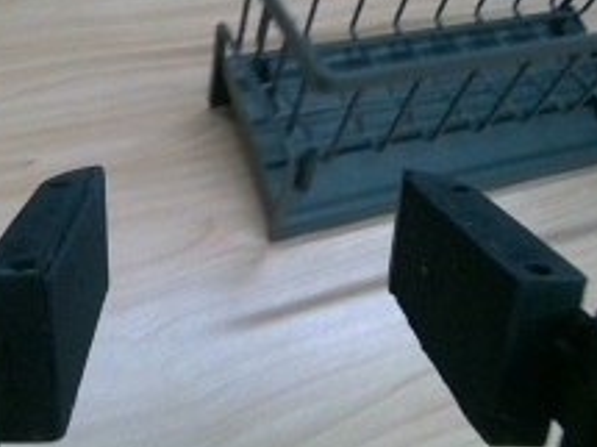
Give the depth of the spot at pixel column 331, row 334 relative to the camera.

272 millimeters

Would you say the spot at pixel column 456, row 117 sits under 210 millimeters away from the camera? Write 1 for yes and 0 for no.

0

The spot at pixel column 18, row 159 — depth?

281 millimeters

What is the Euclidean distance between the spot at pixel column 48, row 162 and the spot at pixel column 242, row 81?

105 millimeters

